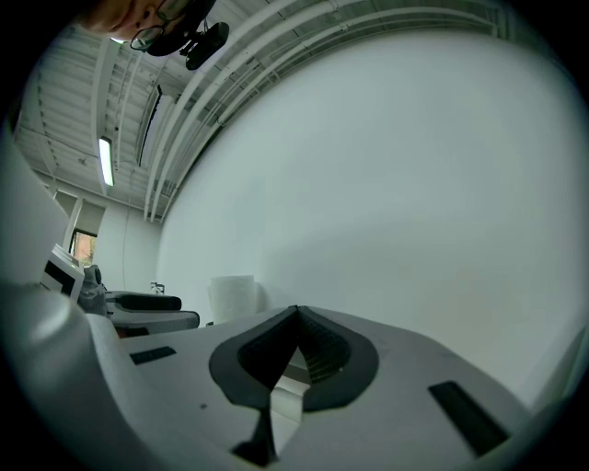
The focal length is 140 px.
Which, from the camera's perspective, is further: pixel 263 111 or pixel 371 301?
pixel 263 111

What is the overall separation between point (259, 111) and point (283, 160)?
0.657 metres

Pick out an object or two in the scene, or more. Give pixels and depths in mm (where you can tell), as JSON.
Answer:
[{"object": "ribbed ceiling", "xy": [212, 82]}, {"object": "strip light", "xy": [105, 161]}, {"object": "roll", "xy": [235, 297], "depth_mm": 219}]

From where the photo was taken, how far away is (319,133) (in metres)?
0.310

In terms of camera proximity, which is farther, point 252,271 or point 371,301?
point 252,271

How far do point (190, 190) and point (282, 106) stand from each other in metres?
1.233

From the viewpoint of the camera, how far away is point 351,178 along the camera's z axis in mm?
231

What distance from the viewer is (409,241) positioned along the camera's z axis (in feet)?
0.519

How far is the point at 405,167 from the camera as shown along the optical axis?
178 millimetres

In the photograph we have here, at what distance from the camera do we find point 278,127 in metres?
0.451

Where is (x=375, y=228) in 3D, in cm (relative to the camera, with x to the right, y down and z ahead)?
(11.7, -1.0, 19.0)

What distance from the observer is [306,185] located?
0.289 m

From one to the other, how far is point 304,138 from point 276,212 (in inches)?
9.00

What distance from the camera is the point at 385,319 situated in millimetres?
151

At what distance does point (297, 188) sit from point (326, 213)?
102 mm

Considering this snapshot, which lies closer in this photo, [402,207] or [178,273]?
[402,207]

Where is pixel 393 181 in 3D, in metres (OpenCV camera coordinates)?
(0.155, -0.085, 0.186)

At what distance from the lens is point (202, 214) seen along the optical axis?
2.189 ft
